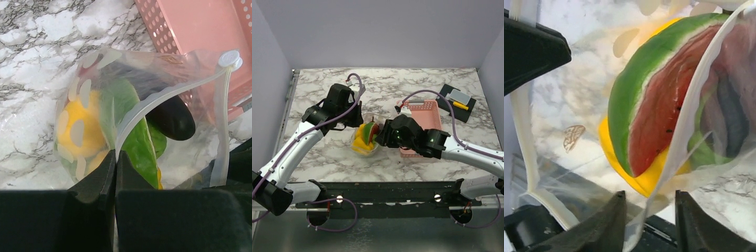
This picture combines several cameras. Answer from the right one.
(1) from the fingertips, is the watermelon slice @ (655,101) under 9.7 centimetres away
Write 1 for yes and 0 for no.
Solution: 1
